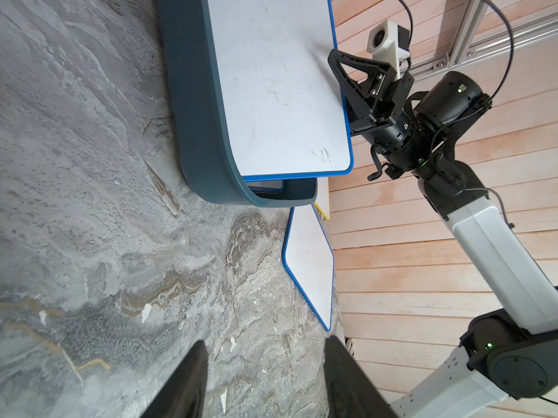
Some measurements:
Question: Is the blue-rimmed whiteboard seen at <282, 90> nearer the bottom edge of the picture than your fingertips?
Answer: no

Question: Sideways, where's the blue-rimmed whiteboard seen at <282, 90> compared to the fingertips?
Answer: right 0.016 meters

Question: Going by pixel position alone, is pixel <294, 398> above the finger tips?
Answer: no

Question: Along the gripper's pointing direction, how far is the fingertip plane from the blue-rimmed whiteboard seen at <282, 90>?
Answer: about 0.205 meters

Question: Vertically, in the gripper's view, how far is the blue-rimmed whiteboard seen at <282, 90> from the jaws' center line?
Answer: up 0.085 meters

